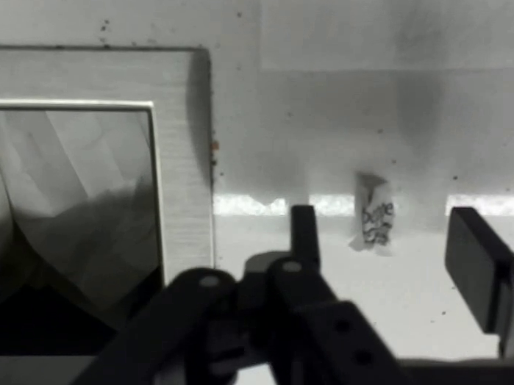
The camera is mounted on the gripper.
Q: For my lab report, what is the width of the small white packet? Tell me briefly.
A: Approximately 14 mm.
